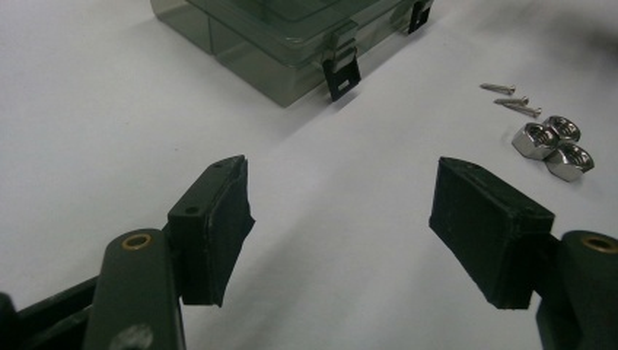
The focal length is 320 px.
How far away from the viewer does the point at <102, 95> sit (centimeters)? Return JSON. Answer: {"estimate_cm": 17.7}
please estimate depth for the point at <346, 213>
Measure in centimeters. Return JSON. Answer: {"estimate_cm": 15.8}
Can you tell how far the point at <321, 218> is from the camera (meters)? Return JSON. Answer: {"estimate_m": 0.155}
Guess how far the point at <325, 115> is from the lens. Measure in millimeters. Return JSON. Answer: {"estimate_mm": 194}
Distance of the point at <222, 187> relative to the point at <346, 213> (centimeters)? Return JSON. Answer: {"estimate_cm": 8.8}
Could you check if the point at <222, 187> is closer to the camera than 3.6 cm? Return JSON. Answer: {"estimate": false}
